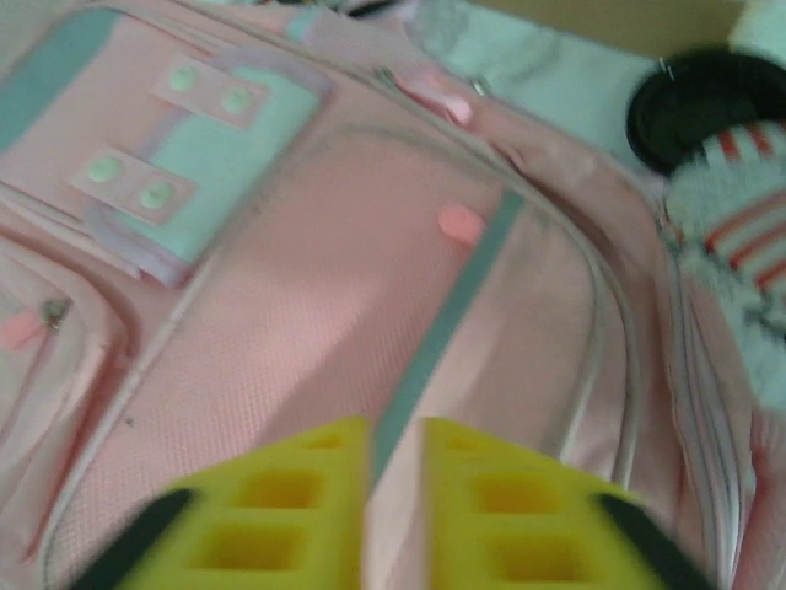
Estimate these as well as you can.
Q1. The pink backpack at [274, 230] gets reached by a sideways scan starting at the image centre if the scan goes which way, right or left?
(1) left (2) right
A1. (1)

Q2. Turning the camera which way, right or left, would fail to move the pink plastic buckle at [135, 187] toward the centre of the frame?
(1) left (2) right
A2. (2)

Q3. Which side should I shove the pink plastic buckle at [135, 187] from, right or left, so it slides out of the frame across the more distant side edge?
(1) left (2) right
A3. (1)

